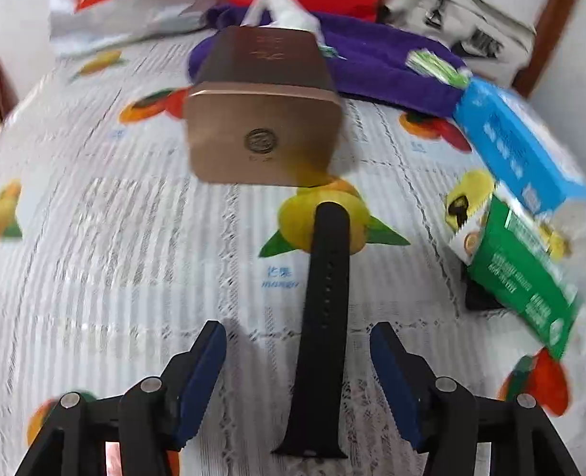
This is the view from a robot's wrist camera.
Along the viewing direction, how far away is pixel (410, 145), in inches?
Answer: Approximately 8.8in.
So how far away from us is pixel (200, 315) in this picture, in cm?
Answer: Approximately 12.5cm.
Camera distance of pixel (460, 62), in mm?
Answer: Approximately 320mm.
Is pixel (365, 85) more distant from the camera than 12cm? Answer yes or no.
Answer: Yes.
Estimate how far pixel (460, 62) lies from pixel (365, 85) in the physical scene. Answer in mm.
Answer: Approximately 229mm.
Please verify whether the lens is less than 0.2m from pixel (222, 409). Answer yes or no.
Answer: Yes.
